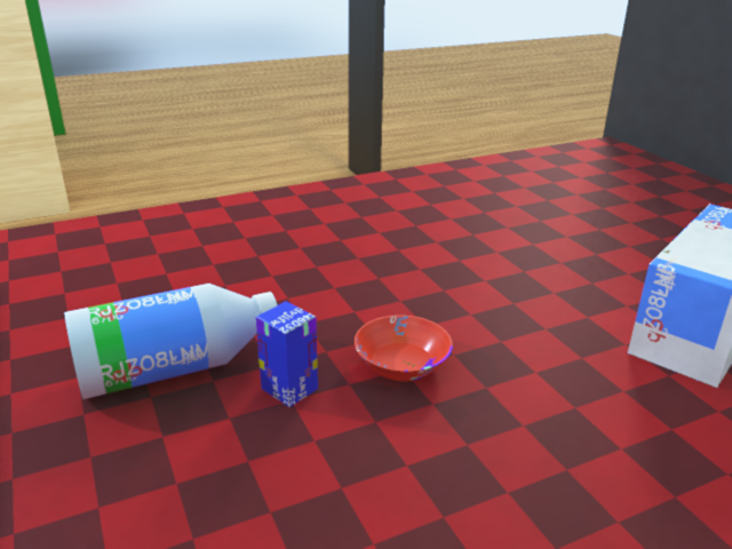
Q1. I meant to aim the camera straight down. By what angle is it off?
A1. Approximately 61 deg

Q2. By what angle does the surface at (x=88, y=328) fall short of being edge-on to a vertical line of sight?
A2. Approximately 64 deg

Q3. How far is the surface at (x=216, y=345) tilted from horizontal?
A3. Approximately 88 deg

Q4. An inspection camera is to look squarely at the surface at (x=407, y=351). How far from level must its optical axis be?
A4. Approximately 90 deg

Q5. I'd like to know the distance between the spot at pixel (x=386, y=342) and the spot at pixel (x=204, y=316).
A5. Approximately 14.4 centimeters

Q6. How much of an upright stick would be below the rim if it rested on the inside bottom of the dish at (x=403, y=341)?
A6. Approximately 1.8 centimeters

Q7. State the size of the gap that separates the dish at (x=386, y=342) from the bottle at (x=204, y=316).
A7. Approximately 5.7 centimeters

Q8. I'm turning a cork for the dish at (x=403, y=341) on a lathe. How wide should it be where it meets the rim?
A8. Approximately 7.0 centimeters

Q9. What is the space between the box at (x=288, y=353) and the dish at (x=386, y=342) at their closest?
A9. Approximately 3.4 centimeters

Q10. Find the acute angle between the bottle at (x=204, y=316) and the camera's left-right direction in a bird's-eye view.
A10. Approximately 25 deg

